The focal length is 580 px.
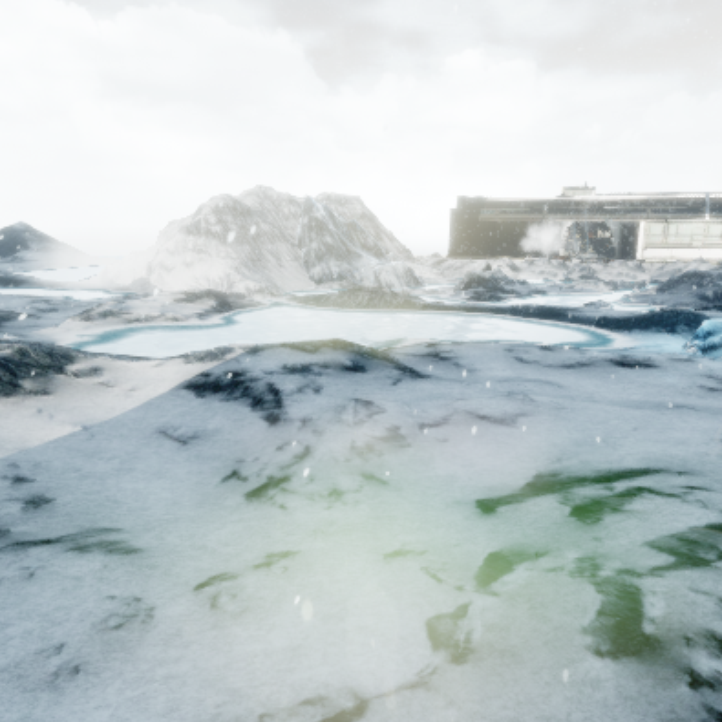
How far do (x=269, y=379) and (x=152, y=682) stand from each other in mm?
7436

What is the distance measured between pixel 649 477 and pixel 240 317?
62.4ft

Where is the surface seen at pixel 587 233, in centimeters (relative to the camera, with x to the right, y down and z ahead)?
(1962, -1096, 5001)

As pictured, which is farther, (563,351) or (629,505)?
(563,351)

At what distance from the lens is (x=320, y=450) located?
26.7 feet

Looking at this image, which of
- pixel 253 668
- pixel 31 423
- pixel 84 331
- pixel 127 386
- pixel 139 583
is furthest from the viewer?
pixel 84 331

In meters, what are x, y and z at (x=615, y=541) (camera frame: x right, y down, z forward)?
(2.38, 1.70, 5.33)

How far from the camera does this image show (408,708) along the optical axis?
12.1ft

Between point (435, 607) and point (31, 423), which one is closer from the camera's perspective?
point (435, 607)

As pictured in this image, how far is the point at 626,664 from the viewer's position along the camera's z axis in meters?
3.86

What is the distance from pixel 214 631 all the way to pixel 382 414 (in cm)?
550

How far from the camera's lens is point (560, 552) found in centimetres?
525

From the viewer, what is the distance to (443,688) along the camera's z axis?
12.6 feet

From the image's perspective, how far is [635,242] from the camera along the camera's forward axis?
41.1m

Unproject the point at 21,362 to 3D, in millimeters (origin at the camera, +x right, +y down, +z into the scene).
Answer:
(-6334, 56, 11207)

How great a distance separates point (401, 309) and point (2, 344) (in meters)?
15.6

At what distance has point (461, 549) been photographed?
5.56 metres

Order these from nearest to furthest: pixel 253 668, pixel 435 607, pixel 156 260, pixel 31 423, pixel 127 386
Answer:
pixel 253 668 → pixel 435 607 → pixel 31 423 → pixel 127 386 → pixel 156 260

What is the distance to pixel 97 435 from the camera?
9.09 meters

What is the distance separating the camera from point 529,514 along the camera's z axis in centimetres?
619

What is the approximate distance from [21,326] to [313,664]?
63.3ft

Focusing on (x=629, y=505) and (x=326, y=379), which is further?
(x=326, y=379)

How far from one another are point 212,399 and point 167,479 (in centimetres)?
296
